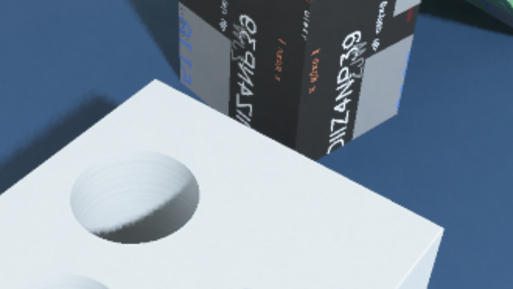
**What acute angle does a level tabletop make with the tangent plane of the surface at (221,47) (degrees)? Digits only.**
90

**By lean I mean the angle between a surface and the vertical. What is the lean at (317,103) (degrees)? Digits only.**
0

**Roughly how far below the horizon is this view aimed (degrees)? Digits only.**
43

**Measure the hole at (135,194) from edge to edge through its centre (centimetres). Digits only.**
4.2

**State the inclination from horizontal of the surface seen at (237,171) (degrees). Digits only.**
0

